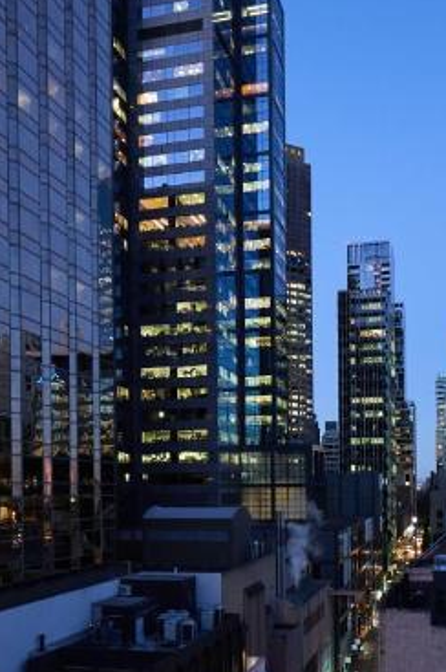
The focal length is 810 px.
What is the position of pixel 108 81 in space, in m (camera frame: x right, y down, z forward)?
(-9.87, -21.41, 76.78)

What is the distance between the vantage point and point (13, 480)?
53189 mm

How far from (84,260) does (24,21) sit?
17.1 meters

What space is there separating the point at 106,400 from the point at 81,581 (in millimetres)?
18164

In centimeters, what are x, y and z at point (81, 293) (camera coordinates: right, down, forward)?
(-1134, -292, 6744)

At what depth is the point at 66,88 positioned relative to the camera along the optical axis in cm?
6802

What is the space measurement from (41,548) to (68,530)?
3.91m

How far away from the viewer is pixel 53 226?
6356 centimetres

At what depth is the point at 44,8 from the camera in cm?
6534

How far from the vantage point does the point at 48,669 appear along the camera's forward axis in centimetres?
4481

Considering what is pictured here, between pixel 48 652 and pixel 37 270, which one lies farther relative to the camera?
pixel 37 270

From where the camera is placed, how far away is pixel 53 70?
2599 inches

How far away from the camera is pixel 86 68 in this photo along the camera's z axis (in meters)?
72.0

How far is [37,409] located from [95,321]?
13010mm

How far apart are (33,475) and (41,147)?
23.9 metres

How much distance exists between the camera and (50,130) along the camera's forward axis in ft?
211

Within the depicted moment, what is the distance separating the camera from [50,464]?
57914mm

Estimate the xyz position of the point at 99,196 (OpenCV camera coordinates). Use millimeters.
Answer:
(-10560, -11353, 73891)

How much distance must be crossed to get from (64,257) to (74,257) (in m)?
1.72
